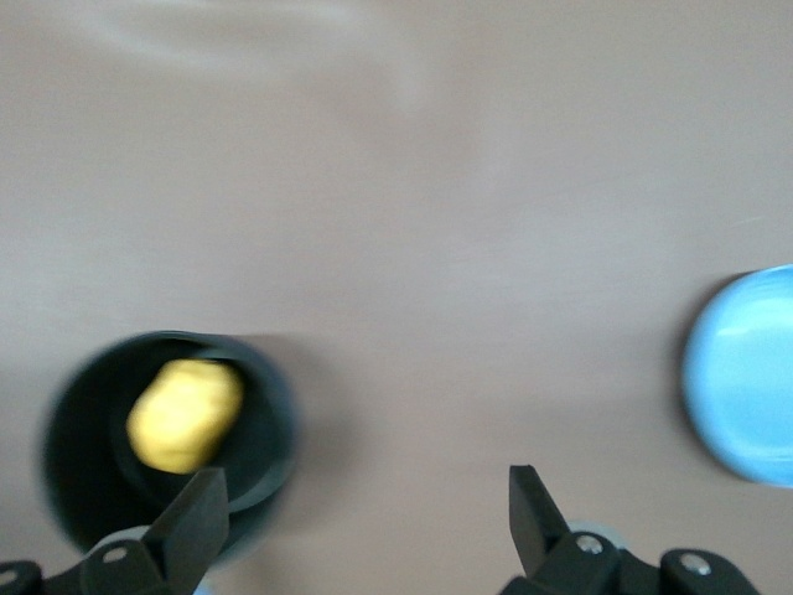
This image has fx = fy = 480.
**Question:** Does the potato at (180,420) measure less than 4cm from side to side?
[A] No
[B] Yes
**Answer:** A

